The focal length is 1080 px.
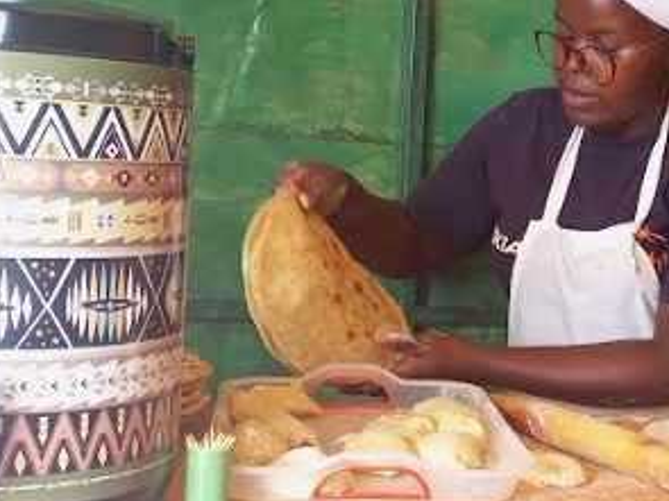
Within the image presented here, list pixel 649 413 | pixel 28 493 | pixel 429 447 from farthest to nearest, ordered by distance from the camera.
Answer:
pixel 649 413 → pixel 429 447 → pixel 28 493

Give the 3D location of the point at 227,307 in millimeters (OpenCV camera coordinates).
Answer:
(-205, 109, 2175)

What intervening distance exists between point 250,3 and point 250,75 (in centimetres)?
14

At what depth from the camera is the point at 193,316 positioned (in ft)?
7.15

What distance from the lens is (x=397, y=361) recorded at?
1.54 metres

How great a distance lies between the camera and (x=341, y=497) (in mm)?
1073

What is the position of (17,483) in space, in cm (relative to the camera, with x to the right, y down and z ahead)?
(-24, 18, 88)

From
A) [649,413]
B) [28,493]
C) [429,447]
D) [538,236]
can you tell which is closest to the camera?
[28,493]

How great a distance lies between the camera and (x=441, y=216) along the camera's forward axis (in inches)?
81.0

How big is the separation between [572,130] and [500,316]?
491 millimetres

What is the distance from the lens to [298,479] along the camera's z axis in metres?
1.07

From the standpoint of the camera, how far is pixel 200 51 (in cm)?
211

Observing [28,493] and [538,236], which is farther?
[538,236]

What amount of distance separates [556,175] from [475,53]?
1.29 feet

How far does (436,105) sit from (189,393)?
3.45 feet

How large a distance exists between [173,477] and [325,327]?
19.6 inches

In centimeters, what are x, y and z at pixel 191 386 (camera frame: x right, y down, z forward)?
(-17, 16, 133)

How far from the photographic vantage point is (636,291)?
70.0 inches

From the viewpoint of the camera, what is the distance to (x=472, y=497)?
107cm

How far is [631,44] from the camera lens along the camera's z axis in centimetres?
171

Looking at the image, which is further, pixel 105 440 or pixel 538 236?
pixel 538 236

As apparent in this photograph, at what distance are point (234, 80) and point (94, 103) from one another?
4.22 feet

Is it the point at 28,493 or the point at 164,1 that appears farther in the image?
the point at 164,1
